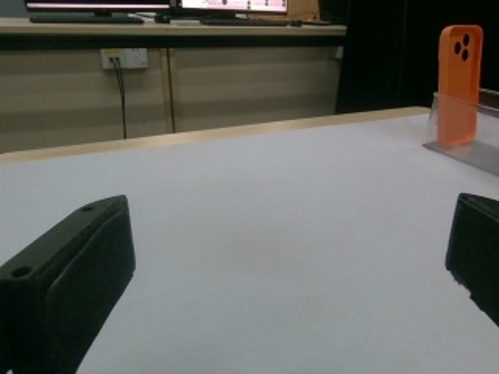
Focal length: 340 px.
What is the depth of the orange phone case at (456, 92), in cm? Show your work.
True size ≈ 15.7 cm
Edge pixels: (453, 146), (462, 25)
Apparent size = √((462 − 453)² + (146 − 25)²) = 121 px
Depth = focal length × true size ÷ apparent size = 340 × 15.7 ÷ 121 = 44.1 cm
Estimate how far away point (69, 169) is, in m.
0.366
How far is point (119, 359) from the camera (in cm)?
17.6
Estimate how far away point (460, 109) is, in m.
0.416
